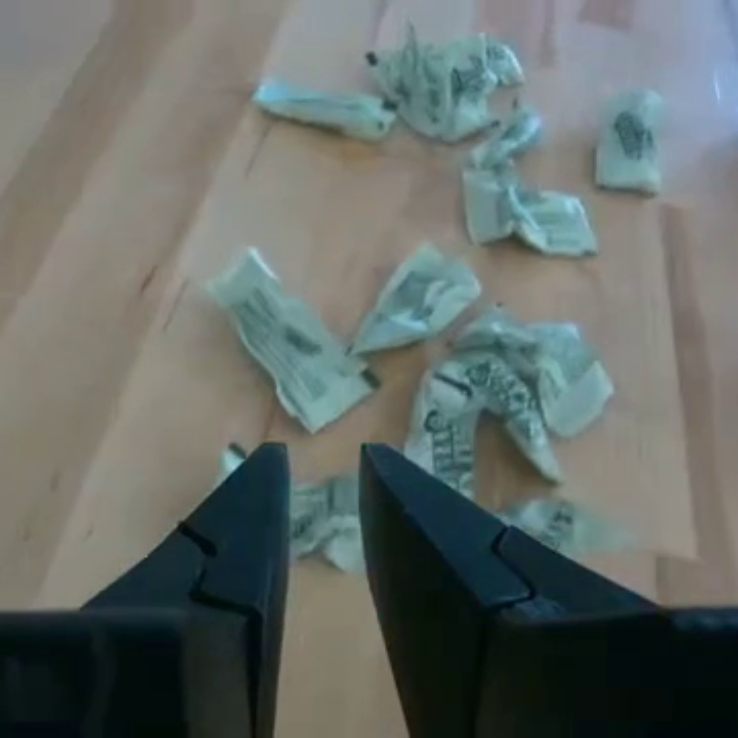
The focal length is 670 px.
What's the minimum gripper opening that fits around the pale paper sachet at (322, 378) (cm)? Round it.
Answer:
Roughly 2 centimeters
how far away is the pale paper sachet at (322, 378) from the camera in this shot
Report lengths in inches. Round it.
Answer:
Roughly 8 inches
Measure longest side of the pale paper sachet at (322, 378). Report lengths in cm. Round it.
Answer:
Roughly 6 centimeters
